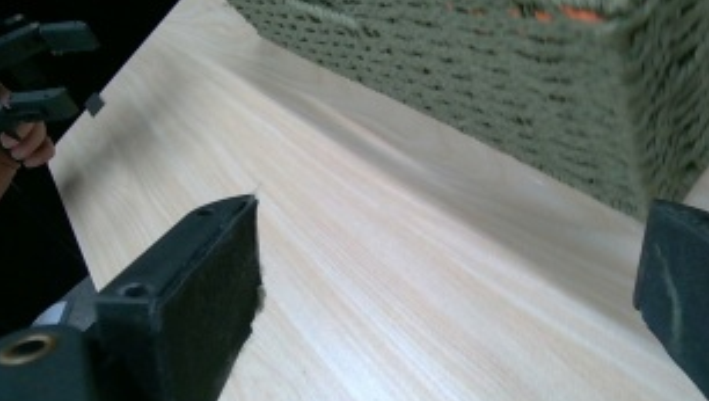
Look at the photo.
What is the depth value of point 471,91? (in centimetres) The distance from the camera to point 471,91 is 21.5 centimetres.
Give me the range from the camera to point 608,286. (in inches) From where the picture was taken, point 608,286 is about 7.7 inches away.
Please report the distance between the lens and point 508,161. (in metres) The camera sees point 508,161 at a depth of 0.250 metres.
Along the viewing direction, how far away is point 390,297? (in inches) Relative to the camera, point 390,297 sits at a depth of 10.1 inches.
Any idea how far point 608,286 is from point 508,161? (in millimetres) From point 608,286 to point 508,161 it is 81 millimetres.
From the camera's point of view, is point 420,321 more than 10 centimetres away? Yes.
